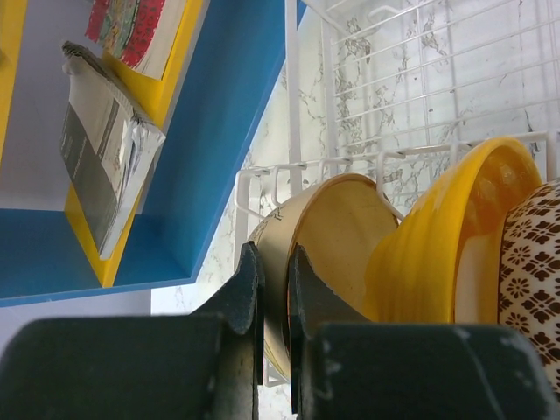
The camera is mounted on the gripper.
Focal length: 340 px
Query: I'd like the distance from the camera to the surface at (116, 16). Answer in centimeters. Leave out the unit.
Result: 39.7
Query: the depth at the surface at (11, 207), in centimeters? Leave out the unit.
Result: 53.3
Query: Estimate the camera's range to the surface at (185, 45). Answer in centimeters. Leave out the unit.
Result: 35.1
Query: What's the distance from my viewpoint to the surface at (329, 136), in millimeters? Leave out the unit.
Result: 389
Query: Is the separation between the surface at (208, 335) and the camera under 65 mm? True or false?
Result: true
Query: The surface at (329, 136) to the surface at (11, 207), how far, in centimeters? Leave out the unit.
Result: 50.7
